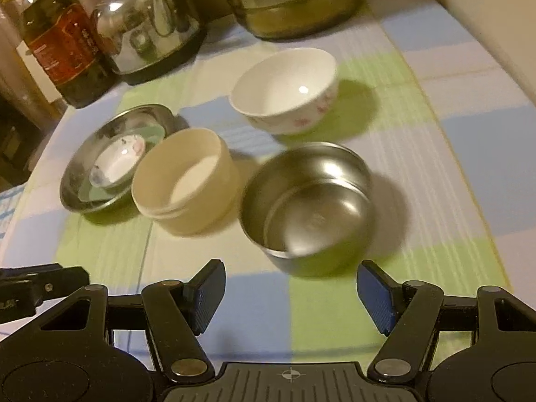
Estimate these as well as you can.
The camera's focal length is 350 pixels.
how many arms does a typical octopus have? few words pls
Eight arms

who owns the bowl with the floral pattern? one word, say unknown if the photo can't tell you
Unknown

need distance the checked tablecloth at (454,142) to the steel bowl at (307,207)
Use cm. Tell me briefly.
Roughly 16.4 cm.

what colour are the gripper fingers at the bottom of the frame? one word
Black

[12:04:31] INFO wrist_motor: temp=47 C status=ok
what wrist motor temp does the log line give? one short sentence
The log gives a wrist motor temperature of 47 C.

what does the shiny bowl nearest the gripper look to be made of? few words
Stainless steel, by the look

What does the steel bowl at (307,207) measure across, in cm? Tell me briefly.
roughly 11.8 cm

